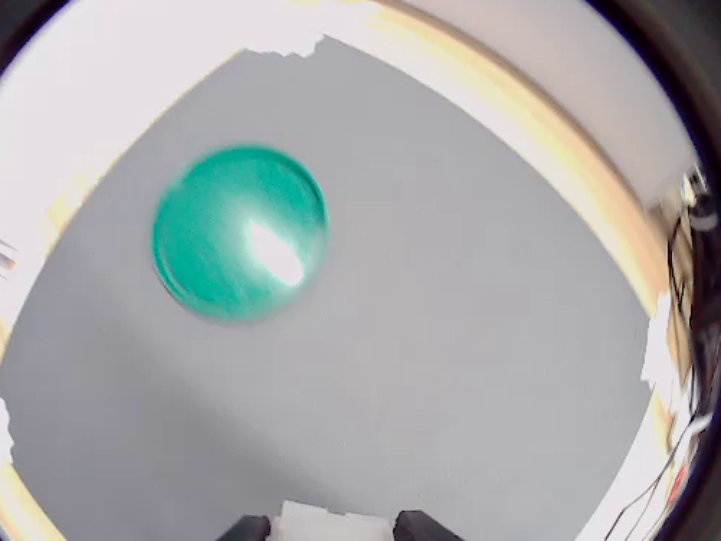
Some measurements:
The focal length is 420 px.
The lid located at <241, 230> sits 0.185 m from the camera.
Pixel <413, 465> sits 0.170 m from the camera.
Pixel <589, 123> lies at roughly 0.232 m from the camera.
